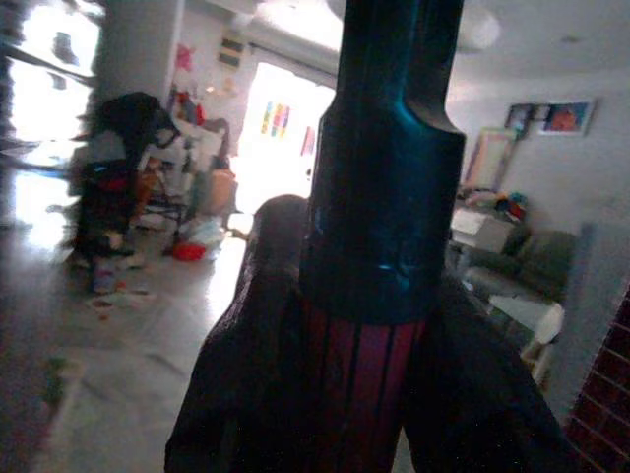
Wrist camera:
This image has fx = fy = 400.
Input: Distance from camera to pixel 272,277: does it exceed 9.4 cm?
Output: No
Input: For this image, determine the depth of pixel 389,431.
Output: Around 6.8 cm
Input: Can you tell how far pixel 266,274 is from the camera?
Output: Around 6.9 cm
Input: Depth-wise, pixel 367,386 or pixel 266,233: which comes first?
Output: Pixel 367,386
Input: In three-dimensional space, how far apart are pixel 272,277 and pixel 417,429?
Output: Around 3.3 cm
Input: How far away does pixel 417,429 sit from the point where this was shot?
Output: Around 6.2 cm
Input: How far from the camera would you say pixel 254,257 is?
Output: Around 7.6 cm
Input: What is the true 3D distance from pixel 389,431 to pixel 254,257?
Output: Around 3.9 cm
